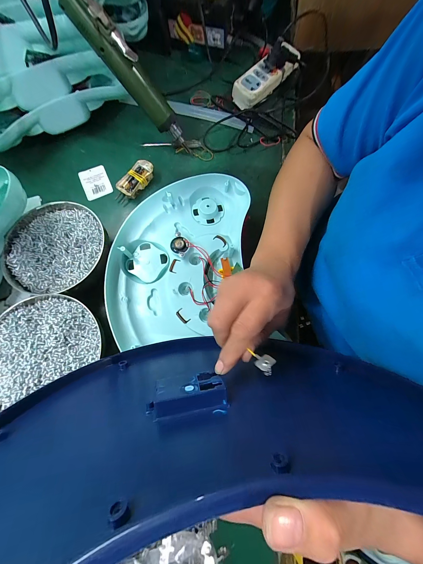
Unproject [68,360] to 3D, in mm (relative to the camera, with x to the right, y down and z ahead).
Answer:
(-184, 102, 285)

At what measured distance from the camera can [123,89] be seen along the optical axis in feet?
1.188

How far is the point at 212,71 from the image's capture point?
18.45 inches

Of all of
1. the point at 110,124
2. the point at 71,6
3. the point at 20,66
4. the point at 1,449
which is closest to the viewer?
the point at 1,449

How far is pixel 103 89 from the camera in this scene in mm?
371

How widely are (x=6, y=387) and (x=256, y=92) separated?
2.079 feet

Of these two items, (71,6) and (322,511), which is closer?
(322,511)

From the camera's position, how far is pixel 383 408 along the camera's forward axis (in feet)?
0.533

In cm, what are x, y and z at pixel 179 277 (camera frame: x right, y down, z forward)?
(-4.9, -0.7, 34.1)

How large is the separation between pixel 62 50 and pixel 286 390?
1.774 ft

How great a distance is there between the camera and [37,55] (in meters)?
0.321

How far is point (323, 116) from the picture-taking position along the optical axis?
273 mm

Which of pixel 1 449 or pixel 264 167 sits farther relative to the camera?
pixel 264 167

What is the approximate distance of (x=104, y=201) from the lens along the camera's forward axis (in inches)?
16.45

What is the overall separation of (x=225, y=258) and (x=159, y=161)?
250 millimetres

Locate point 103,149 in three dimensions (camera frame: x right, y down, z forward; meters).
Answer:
(-0.218, -0.267, 0.444)

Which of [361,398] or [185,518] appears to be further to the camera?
[361,398]

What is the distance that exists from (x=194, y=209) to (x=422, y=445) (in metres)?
0.364

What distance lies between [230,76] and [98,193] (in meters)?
0.371

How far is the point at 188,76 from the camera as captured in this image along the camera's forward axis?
47.2 centimetres

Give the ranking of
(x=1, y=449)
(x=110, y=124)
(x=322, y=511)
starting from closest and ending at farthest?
1. (x=322, y=511)
2. (x=1, y=449)
3. (x=110, y=124)

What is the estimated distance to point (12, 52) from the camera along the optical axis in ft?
1.011

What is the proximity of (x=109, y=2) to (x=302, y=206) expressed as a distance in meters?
0.476
